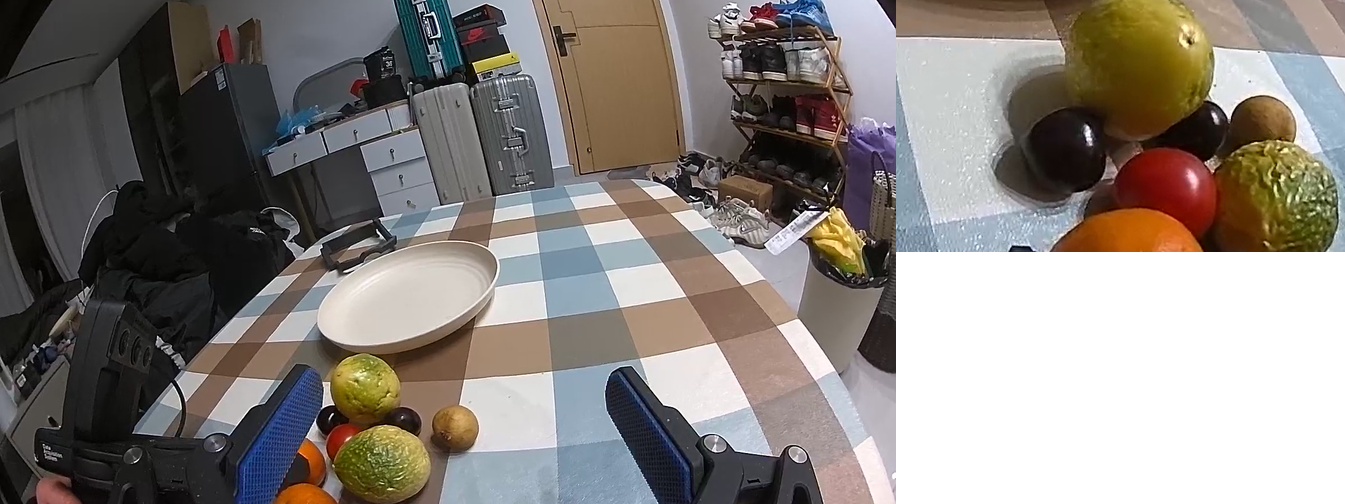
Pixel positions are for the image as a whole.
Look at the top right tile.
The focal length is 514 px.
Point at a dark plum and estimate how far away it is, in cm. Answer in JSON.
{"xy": [1065, 152], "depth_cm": 16.2}
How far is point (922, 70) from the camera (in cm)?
17.3
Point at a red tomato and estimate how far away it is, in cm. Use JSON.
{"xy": [1165, 189], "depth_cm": 16.4}
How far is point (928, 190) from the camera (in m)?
0.15
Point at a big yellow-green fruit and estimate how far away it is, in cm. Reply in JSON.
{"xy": [1138, 63], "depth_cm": 16.2}
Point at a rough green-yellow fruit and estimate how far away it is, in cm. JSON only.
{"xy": [1276, 210], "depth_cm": 16.2}
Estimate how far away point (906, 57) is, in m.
0.17
